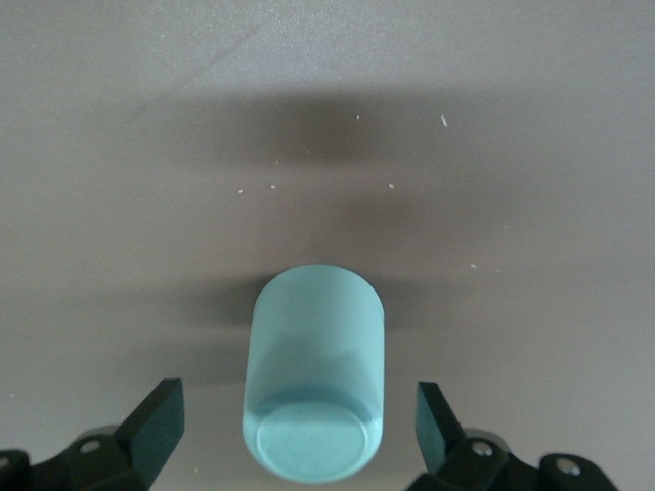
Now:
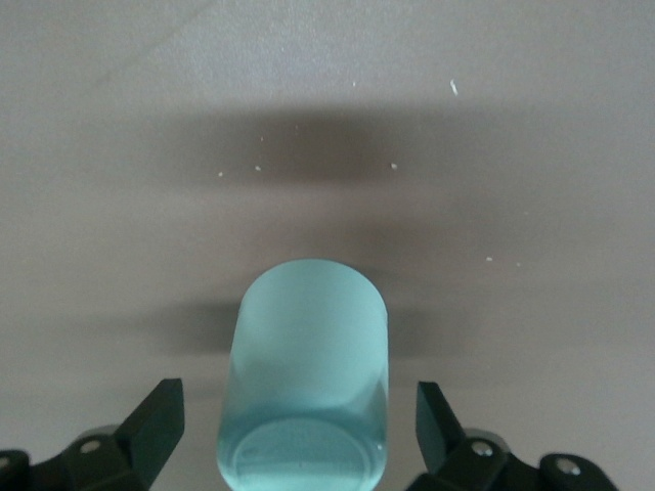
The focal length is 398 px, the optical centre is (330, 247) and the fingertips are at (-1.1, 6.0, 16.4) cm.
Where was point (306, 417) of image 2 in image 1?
[316, 400]
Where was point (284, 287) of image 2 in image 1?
[294, 291]
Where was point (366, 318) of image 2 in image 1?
[366, 318]
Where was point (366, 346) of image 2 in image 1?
[366, 342]
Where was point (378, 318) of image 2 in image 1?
[376, 318]
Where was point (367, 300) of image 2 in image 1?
[367, 301]
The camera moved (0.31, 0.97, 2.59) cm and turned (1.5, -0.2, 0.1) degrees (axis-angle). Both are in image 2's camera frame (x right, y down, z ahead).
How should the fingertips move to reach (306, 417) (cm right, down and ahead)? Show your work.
In image 1: (316, 400)
Lens distortion: small
With the camera's turn undone = (316, 400) rotated by (-1.5, 0.2, -0.1) degrees = (318, 412)
Parallax in x = 318 - 306 = 12 px
Pixels from centre = 318 - 330 = -12 px
Depth = (focal length · move right - pixels from centre · move ahead) / parallax = (398 · 0.31 - (-12) · 2.59) / 12 = (123.38 - (-31.08)) / 12 = 154.46 / 12 = 12.9 cm
Right of the camera = (x - centre x) · depth / focal length = (306 - 330) · 12.9 / 398 = -0.8 cm
Down from the camera = (y - centre y) · depth / focal length = (417 - 247) · 12.9 / 398 = 5.5 cm
From the fingertips = (right, down, depth) - fingertips = (-0.8, 5.5, 12.9) - (-1.1, 6.0, 16.4) = (0.3, -0.5, -3.5) cm
Is that point where the fingertips would close? maybe
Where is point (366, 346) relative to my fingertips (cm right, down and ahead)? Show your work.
In image 1: (366, 342)
Lens distortion: small
With the camera's turn undone = (366, 342) rotated by (-1.5, 0.2, -0.1) degrees = (368, 353)
Parallax in y = 353 - 346 = 7 px, too small to triangulate
Depth ≈ 15.8 cm
Right of the camera = (x - centre x) · depth / focal length = (366 - 330) · 15.8 / 398 = 1.4 cm
Down from the camera = (y - centre y) · depth / focal length = (346 - 247) · 15.8 / 398 = 3.9 cm
From the fingertips = (right, down, depth) - fingertips = (1.4, 3.9, 15.8) - (-1.1, 6.0, 16.4) = (2.5, -2.1, -0.6) cm
Is that point where the fingertips would close? no
